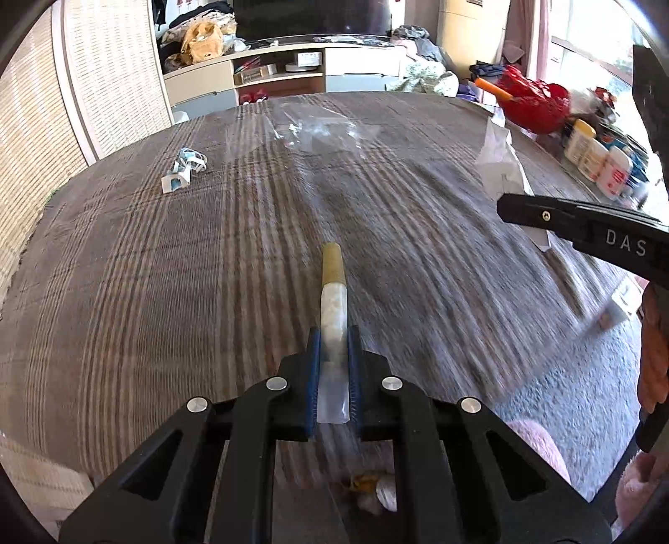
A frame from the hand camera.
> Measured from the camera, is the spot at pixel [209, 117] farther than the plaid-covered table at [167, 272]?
Yes
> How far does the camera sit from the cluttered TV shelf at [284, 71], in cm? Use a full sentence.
Measured from the camera, the cluttered TV shelf at [284, 71] is 116.0 cm away.
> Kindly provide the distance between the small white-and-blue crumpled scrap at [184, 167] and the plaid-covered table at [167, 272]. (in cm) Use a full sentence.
The vector from the small white-and-blue crumpled scrap at [184, 167] to the plaid-covered table at [167, 272] has a length of 11.8 cm.
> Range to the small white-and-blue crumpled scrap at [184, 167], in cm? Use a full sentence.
The small white-and-blue crumpled scrap at [184, 167] appears at a camera distance of 20.6 cm.
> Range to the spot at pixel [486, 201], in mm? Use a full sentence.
The depth of the spot at pixel [486, 201] is 206 mm.
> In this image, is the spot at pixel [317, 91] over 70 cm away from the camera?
Yes
